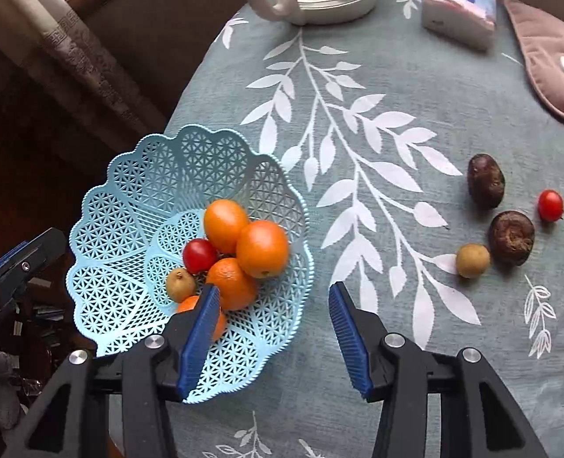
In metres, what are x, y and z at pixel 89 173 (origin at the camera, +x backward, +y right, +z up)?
(-1.289, -1.143, 0.323)

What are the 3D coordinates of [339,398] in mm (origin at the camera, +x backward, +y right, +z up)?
(-173, 44, -129)

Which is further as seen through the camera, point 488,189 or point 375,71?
point 375,71

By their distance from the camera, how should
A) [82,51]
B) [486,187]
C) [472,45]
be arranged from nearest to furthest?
[486,187]
[472,45]
[82,51]

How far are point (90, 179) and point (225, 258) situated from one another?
1.649 metres

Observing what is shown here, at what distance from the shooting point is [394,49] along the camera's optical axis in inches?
9.06

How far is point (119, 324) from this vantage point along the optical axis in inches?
7.87

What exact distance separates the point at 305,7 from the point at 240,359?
0.380 m

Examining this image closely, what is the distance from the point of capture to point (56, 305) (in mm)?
1166

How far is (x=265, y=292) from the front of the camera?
0.669ft

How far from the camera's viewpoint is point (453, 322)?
165 mm

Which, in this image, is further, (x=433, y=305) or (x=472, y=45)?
(x=472, y=45)

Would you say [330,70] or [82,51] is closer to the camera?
[330,70]

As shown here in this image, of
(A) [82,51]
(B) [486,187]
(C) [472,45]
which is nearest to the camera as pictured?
(B) [486,187]

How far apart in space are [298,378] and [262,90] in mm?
272

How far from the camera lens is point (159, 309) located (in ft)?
0.735

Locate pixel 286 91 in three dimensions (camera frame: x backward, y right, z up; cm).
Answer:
(-25.1, 0.5, 13.9)

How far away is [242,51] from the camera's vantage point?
0.286m

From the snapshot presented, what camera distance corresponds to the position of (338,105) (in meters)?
0.233

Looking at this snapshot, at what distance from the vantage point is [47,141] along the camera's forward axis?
3.113 ft

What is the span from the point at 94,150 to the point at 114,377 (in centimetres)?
148.0

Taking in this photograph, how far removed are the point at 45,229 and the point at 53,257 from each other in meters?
1.712

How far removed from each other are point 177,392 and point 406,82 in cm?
28.7
